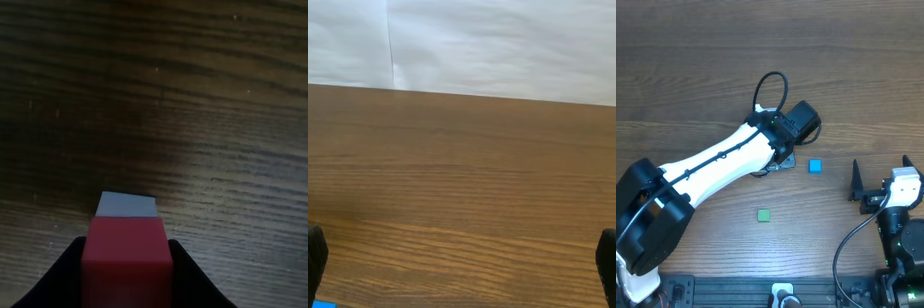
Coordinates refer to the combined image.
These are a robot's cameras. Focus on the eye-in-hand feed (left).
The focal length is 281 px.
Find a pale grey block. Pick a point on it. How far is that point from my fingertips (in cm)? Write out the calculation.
Where the fingertips would meet: at (124, 256), depth: about 9.6 cm
Pale grey block: at (127, 204), depth: about 12.2 cm
Forward = object depth - fingertip depth = 12.2 - 9.6 = 2.6 cm
Right of the fingertips: about 0.2 cm
Down from the fingertips: about -1.3 cm
Straight-line distance = sqrt(forward^2 + right^2 + down^2) = sqrt(2.6^2 + 0.2^2 + (-1.3)^2) = 2.9 cm
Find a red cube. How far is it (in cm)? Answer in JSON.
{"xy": [122, 250], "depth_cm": 8.1}
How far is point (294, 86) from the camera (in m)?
0.124
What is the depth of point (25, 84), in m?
0.128
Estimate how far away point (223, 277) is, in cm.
14.6
